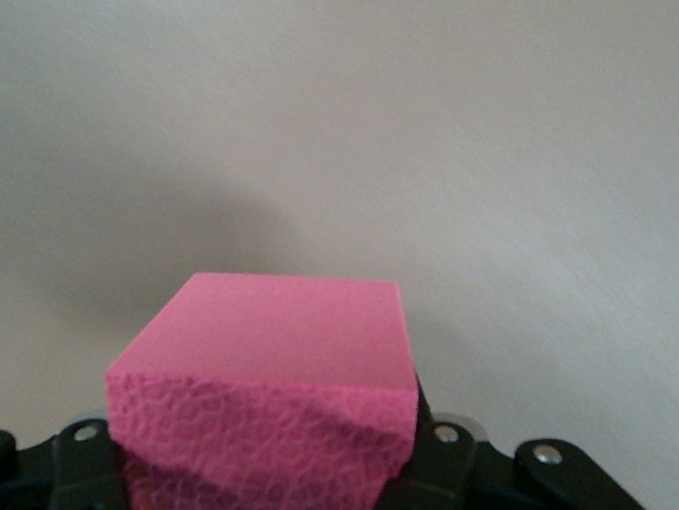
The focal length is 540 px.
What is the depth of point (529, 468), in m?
0.103
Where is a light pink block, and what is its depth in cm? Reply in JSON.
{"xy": [263, 397], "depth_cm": 10.1}
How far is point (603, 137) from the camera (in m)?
0.230
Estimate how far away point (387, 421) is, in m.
0.101
